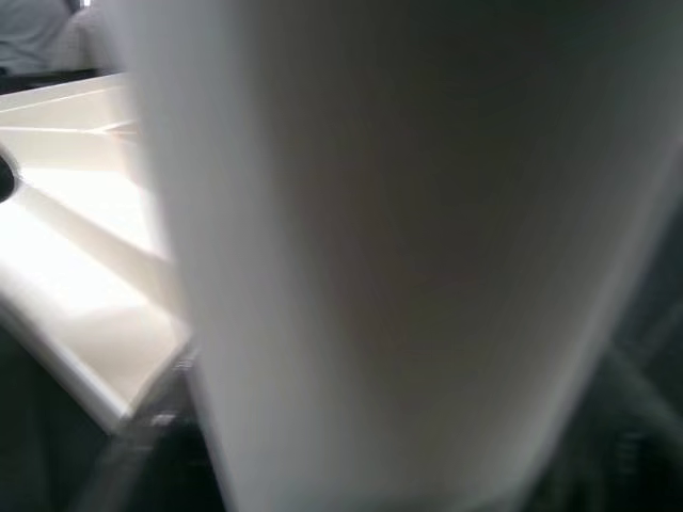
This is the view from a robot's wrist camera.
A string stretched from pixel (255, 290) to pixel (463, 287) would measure three centimetres.
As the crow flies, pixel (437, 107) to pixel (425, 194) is one centimetre.
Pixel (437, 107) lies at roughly five centimetres from the camera.
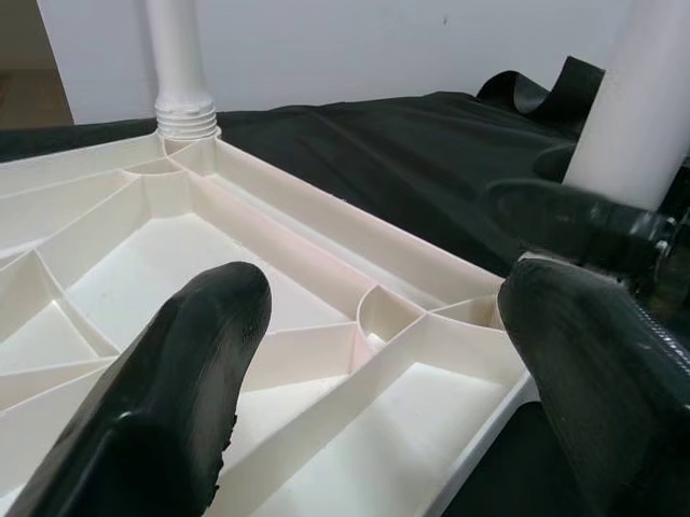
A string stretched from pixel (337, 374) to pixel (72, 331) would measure thirteen centimetres.
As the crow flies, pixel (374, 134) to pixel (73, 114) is thirty-three centimetres.
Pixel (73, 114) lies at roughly forty-six centimetres from the camera.
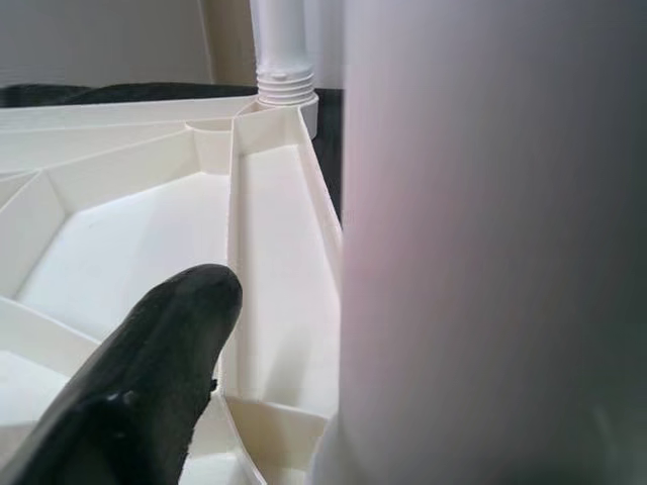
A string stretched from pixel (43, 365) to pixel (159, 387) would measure eleven centimetres.
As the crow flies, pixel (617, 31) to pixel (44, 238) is twenty-six centimetres.
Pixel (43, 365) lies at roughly fourteen centimetres from the camera.
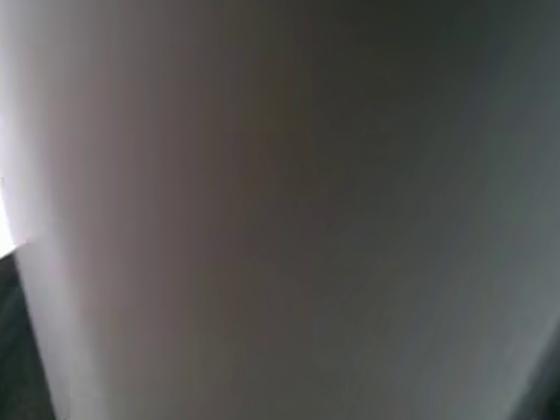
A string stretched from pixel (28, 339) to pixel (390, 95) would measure five centimetres.
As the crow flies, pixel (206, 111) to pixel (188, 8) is one centimetre.
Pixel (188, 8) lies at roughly five centimetres from the camera.
